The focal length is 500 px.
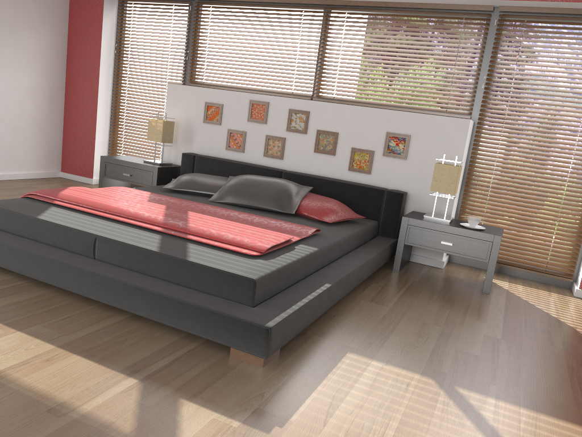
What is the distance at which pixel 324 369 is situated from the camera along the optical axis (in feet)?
7.00

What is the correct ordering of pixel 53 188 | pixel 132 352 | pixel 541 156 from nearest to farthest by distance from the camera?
pixel 132 352, pixel 541 156, pixel 53 188

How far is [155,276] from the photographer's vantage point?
2415 mm

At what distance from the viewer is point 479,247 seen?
356 cm

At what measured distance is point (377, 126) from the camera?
4.19 meters

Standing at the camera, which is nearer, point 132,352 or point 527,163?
point 132,352

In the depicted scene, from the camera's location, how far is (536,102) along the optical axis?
3942 mm

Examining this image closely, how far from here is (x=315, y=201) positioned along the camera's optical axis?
3.81 m

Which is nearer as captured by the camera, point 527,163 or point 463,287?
point 463,287

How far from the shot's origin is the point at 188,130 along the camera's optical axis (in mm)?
4972

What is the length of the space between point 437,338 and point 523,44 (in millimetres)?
2597

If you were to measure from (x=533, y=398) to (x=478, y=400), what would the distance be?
27 cm

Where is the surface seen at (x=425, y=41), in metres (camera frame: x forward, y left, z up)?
(4.28, -1.15, 1.50)

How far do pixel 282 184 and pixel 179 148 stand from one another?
1632mm

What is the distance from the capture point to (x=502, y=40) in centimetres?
404

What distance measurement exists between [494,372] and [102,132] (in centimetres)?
485

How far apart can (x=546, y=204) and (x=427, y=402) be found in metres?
2.64

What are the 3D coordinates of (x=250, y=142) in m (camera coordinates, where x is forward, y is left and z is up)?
(4.70, 0.37, 0.71)

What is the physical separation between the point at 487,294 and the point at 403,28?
2.32 metres

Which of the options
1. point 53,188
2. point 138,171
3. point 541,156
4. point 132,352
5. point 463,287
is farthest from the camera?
point 53,188

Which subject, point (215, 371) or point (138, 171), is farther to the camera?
point (138, 171)

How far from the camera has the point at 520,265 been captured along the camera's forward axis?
4126 millimetres

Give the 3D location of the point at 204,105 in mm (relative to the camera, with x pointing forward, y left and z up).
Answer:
(4850, 829, 1086)
